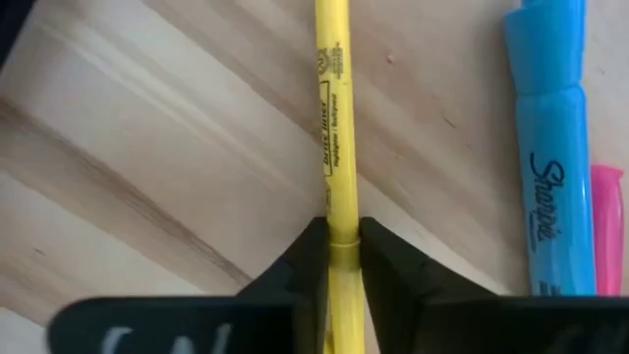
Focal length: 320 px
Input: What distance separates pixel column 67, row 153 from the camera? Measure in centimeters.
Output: It's 9.1 centimeters away.
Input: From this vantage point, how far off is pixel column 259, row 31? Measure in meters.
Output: Maybe 0.082 meters.
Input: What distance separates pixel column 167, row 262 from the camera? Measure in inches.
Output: About 4.0 inches from the camera.
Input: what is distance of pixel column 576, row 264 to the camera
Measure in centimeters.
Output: 9.4 centimeters from the camera.
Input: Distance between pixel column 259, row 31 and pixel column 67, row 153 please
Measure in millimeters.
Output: Estimated: 66 millimeters.
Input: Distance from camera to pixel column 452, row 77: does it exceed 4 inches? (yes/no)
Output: no
